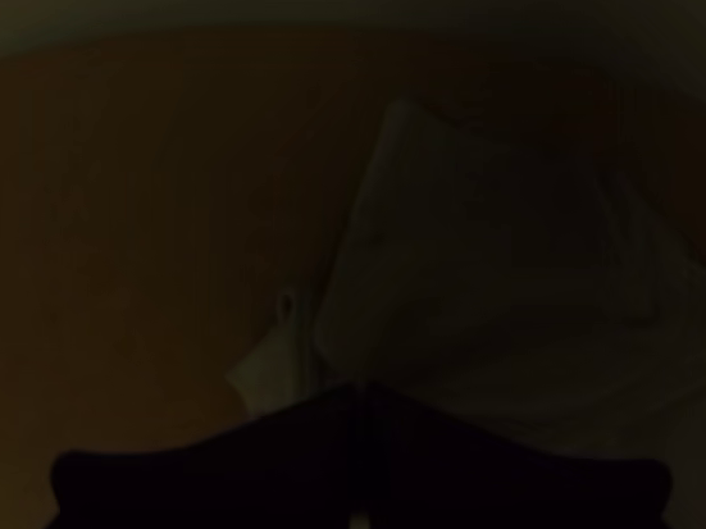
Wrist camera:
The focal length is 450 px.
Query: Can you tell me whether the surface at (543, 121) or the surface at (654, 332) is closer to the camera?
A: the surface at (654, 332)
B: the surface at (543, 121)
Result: A
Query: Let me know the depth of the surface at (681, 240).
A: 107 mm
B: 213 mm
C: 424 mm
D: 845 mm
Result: B
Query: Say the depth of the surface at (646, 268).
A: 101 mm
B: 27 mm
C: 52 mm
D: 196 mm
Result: D
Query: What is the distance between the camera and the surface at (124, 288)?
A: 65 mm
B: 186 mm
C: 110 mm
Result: B
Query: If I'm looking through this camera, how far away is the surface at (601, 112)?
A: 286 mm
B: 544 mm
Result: A
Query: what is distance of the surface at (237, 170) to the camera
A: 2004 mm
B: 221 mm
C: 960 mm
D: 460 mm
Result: B
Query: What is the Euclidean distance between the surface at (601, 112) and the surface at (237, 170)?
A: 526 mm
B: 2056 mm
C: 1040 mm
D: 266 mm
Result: D
